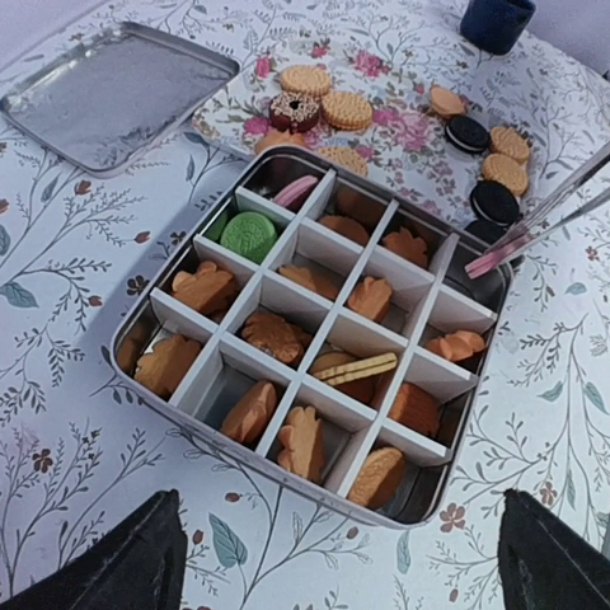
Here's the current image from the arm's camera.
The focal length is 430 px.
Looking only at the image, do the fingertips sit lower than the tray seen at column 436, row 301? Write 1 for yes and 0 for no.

1

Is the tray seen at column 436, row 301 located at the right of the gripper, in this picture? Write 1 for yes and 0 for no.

1

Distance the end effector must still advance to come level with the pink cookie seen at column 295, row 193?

20.8 cm

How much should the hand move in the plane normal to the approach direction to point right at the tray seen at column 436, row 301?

Right: 5.7 cm, down: 2.5 cm

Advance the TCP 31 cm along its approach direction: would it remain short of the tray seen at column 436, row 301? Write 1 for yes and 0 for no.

0

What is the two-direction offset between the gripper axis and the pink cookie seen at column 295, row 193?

Left: 3.0 cm, up: 3.2 cm

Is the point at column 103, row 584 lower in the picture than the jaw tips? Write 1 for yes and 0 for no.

1

